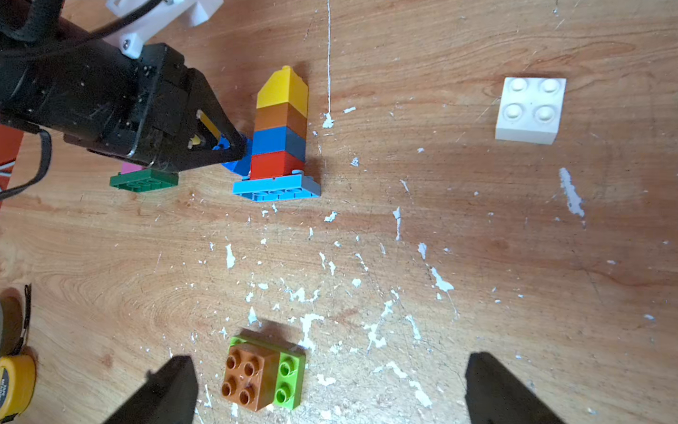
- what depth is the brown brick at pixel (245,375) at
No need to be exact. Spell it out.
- Twenty-two centimetres.
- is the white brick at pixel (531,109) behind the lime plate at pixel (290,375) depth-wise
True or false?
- False.
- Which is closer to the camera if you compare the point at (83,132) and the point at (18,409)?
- The point at (83,132).
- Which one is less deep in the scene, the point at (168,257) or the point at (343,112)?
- The point at (343,112).
